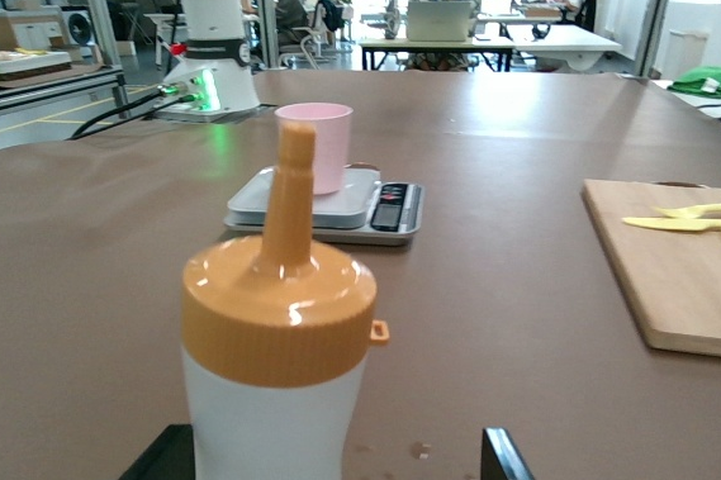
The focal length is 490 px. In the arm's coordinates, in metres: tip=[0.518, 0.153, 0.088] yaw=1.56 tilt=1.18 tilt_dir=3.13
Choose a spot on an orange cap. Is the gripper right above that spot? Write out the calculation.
Orange cap: at (276, 304)
Where the gripper would land: (342, 437)
Offset right in the image: about -0.012 m
Offset up in the image: about -0.014 m (as if seen from straight overhead; perspective puts the point's pixel above the landing spot)
Image right, in the arm's axes = (cos(yaw), sin(yaw)) = (cos(1.56), sin(1.56)) = (0.011, 1.000)
Image up, in the arm's axes = (-sin(yaw), cos(yaw)) = (-1.000, 0.011)
Move = offset right * image right + offset up * image up = -0.012 * (0.011, 1.000) + (-0.014) * (-1.000, 0.011) = (0.014, -0.012) m
New position = tip + move = (0.518, 0.153) + (0.014, -0.012) = (0.532, 0.141) m
Distance to move = sqrt(0.014^2 + (-0.012)^2) = 0.018 m
Lined up (within 0.02 m)? 0.018 < 0.02, so yes
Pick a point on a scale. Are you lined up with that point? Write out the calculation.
Scale: at (373, 212)
Where the gripper would land: (342, 437)
Offset right in the image: about 0.014 m
Offset up in the image: about 0.370 m
Image right, in the arm's axes = (cos(yaw), sin(yaw)) = (cos(1.56), sin(1.56)) = (0.011, 1.000)
Image up, in the arm's axes = (-sin(yaw), cos(yaw)) = (-1.000, 0.011)
Move = offset right * image right + offset up * image up = 0.014 * (0.011, 1.000) + 0.370 * (-1.000, 0.011) = (-0.370, 0.018) m
New position = tip + move = (0.518, 0.153) + (-0.370, 0.018) = (0.148, 0.171) m
Distance to move = sqrt((-0.370)^2 + 0.018^2) = 0.370 m
Lined up (within 0.02 m)? 0.370 >= 0.02, so no
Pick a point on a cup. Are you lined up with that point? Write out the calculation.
Cup: at (330, 118)
Where the gripper would land: (342, 437)
Offset right in the image: about -0.025 m
Offset up in the image: about 0.367 m
Image right, in the arm's axes = (cos(yaw), sin(yaw)) = (cos(1.56), sin(1.56)) = (0.011, 1.000)
Image up, in the arm's axes = (-sin(yaw), cos(yaw)) = (-1.000, 0.011)
Move = offset right * image right + offset up * image up = -0.025 * (0.011, 1.000) + 0.367 * (-1.000, 0.011) = (-0.367, -0.021) m
New position = tip + move = (0.518, 0.153) + (-0.367, -0.021) = (0.151, 0.132) m
Distance to move = sqrt((-0.367)^2 + (-0.021)^2) = 0.368 m
Lined up (within 0.02 m)? 0.368 >= 0.02, so no
